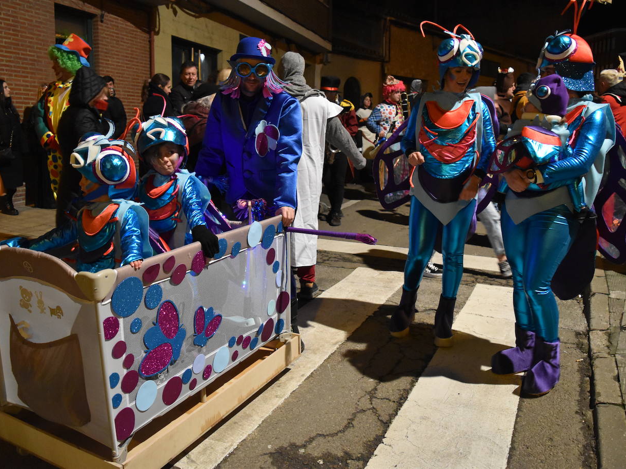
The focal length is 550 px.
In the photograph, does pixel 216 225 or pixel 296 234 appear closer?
pixel 216 225

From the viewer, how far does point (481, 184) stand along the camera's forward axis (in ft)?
11.8

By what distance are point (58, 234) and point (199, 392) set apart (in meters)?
1.05

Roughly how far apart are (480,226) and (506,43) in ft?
82.9

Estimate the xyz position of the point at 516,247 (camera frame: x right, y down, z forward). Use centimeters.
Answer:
(119, 7, 325)

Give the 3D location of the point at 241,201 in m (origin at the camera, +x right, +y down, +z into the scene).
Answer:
(-0.45, -0.20, 3.45)

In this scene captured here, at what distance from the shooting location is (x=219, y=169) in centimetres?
369

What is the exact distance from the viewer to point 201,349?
2658 millimetres

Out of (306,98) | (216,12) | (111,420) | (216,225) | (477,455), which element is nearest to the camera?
(111,420)

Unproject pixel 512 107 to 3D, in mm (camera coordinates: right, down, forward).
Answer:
(2058, -1313, 5707)

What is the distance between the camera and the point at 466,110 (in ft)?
11.6

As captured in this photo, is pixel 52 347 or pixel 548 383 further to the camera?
pixel 548 383

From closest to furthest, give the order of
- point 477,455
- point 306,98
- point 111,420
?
point 111,420, point 477,455, point 306,98

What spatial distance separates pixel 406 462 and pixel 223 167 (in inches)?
85.0

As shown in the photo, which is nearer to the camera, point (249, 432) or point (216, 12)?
point (249, 432)

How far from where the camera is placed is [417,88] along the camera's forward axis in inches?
305

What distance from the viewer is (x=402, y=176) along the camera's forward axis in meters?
4.13

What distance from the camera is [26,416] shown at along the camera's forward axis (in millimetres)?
2579

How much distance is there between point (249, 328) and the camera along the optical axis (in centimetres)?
307

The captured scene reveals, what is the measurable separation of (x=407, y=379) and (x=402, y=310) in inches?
25.0

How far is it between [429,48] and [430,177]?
22.4 metres

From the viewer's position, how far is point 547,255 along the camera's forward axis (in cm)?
310

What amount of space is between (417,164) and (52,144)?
3.19m
